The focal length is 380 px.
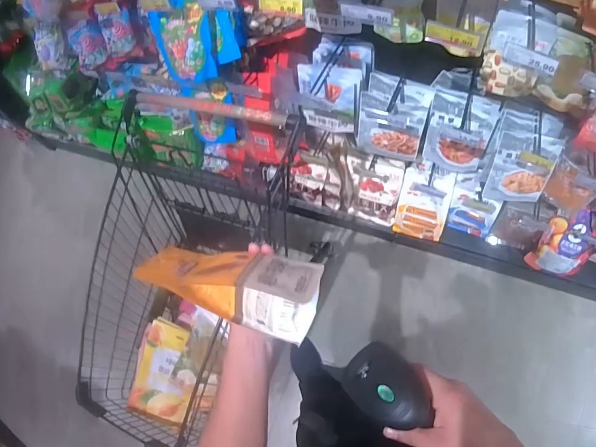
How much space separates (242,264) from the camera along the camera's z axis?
1.601ft

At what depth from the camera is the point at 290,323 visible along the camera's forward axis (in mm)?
437

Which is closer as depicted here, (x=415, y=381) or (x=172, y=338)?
(x=415, y=381)

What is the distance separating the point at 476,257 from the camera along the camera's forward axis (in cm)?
129.2

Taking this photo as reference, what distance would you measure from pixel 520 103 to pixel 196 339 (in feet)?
3.343

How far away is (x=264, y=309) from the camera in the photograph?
43.3cm

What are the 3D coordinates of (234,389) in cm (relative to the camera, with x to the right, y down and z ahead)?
(-8.5, 20.2, 44.1)

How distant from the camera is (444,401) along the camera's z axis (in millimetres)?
315

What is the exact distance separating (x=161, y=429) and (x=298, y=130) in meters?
0.748

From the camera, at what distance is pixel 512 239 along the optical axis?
3.817ft

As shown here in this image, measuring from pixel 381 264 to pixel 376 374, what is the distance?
1101 millimetres

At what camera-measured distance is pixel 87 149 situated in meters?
1.739

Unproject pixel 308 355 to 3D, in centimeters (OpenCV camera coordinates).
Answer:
(2.9, 47.0, 131.9)

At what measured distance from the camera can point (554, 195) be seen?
881 millimetres

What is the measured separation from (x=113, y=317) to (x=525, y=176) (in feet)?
3.716

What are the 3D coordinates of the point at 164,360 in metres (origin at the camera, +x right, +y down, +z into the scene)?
(-0.345, 0.330, 0.873)

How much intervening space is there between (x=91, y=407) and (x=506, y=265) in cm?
141.0

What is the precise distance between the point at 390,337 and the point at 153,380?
825 mm

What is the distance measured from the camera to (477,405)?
0.308m
